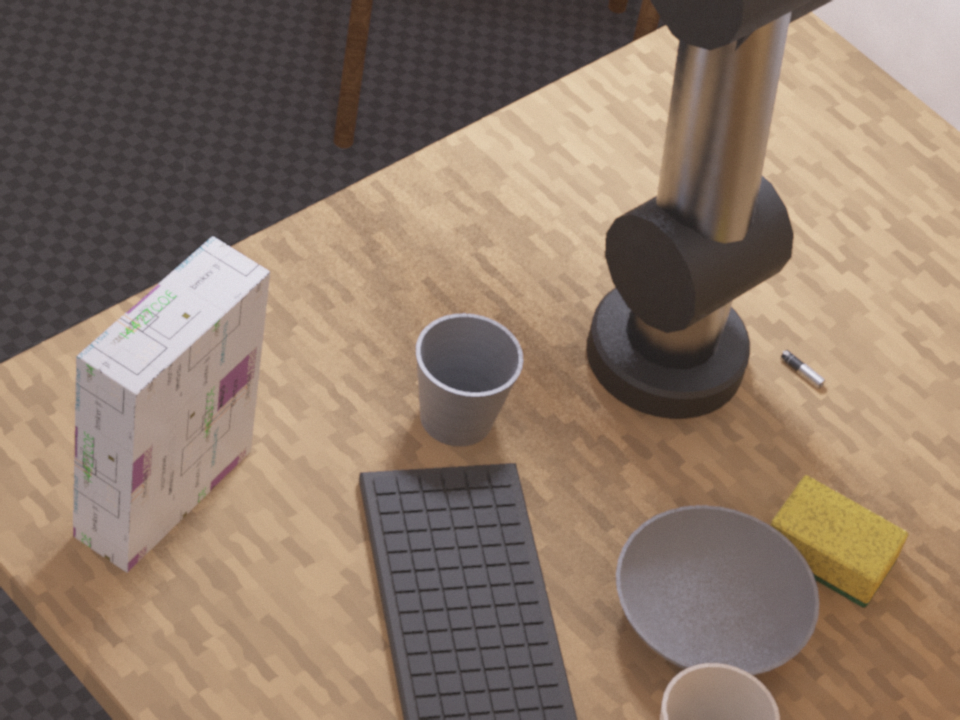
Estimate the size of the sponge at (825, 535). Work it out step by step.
Real size ~ 9.9 cm
Endpoints: (780, 509), (888, 571)
Apparent size = sqrt((888 - 780)**2 + (571 - 509)**2) = 125 px
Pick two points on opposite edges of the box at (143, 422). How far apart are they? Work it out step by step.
Real size ~ 20.5 cm
Endpoints: (74, 491), (266, 302)
Apparent size = sqrt((266 - 74)**2 + (491 - 302)**2) = 269 px
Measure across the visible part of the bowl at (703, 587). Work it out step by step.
Real size ~ 16.0 cm
Endpoints: (616, 579), (818, 599)
Apparent size = sqrt((818 - 616)**2 + (599 - 579)**2) = 203 px
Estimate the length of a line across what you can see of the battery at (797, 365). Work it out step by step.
Real size ~ 4.6 cm
Endpoints: (782, 353), (823, 385)
Apparent size = sqrt((823 - 782)**2 + (385 - 353)**2) = 52 px
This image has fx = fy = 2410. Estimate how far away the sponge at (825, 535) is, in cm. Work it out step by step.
Distance = focal length * real size / apparent size = 2410 * 9.9 / 125 = 190.9 cm
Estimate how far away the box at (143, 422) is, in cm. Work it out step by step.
Distance = focal length * real size / apparent size = 2410 * 20.5 / 269 = 183.7 cm
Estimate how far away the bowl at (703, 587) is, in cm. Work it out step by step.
Distance = focal length * real size / apparent size = 2410 * 16.0 / 203 = 190.0 cm
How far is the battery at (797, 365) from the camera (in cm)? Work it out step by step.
Distance = focal length * real size / apparent size = 2410 * 4.6 / 52 = 213.2 cm
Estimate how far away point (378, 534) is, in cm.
190.3
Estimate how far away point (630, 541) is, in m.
1.903
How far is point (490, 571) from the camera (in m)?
1.892
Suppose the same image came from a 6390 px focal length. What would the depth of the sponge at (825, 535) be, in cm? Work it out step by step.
Distance = focal length * real size / apparent size = 6390 * 9.9 / 125 = 506.1 cm
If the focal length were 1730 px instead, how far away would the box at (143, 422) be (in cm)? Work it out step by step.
Distance = focal length * real size / apparent size = 1730 * 20.5 / 269 = 131.8 cm
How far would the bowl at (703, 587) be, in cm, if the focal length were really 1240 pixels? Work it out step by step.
Distance = focal length * real size / apparent size = 1240 * 16.0 / 203 = 97.7 cm
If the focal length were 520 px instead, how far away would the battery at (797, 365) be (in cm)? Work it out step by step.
Distance = focal length * real size / apparent size = 520 * 4.6 / 52 = 46.0 cm
